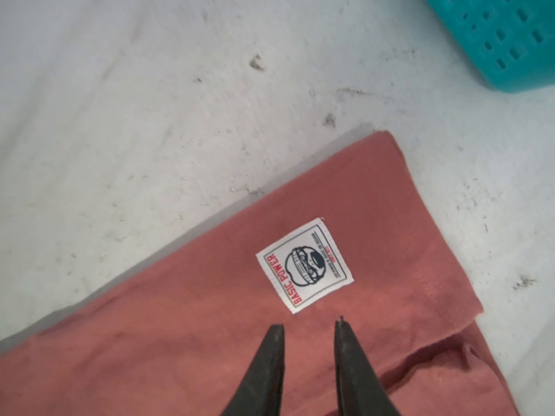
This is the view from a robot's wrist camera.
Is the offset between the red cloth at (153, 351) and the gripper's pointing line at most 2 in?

No

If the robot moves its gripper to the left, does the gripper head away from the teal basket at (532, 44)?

Yes

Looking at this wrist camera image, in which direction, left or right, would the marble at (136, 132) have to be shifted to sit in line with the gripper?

right

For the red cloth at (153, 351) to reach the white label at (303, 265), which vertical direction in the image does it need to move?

up

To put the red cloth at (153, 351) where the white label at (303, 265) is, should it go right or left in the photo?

right

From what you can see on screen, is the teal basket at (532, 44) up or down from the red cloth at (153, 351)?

up

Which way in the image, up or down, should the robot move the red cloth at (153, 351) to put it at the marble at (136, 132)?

up

